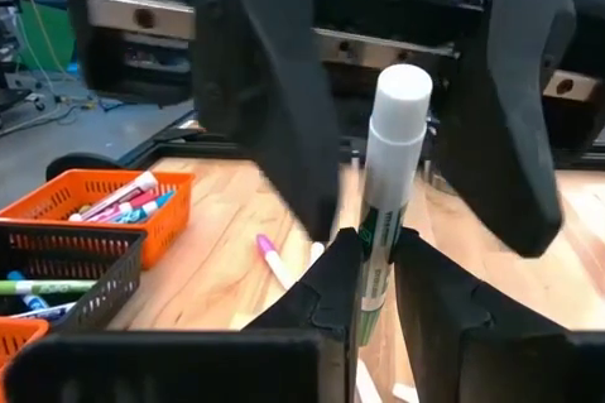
I need to move sideways to line up with the orange bin seen at (x=106, y=206), and the move is 25.6 centimeters left.
Relative to where the jaws point in the wrist view, the green marker seen at (x=389, y=176) is 2.6 centimeters up.
The forward distance from the fingertips along the approach axis to the orange bin seen at (x=106, y=206) is 28.9 centimeters.
